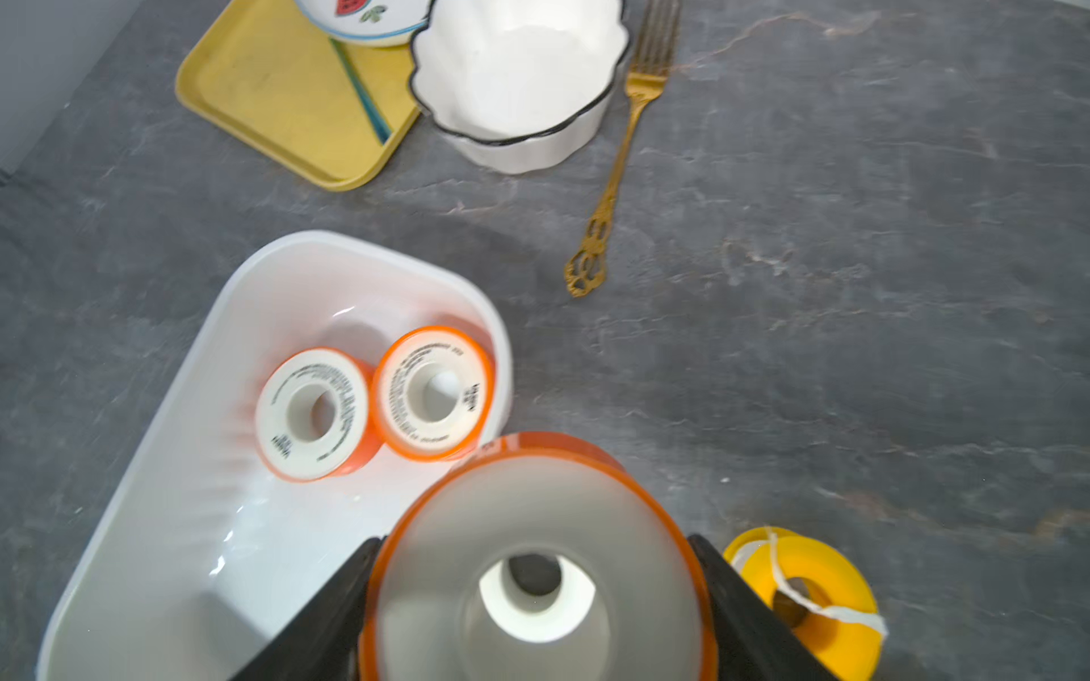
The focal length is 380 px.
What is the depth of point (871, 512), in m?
0.190
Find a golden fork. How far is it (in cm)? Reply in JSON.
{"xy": [585, 270], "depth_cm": 24.1}
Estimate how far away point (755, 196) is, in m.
0.237
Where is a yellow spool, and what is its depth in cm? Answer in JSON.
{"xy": [846, 646], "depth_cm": 16.0}
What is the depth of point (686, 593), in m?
0.076
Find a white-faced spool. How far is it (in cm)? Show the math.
Position in the image: (319, 438)
Opposite edges: (305, 350), (324, 476)
Size in pixels = sqrt((324 - 305)**2 + (476 - 350)**2) = 127 px
Actual size ~ 6.8 cm
Depth = focal length * actual size / size in pixels = 380 * 6.8 / 127 = 20.3 cm
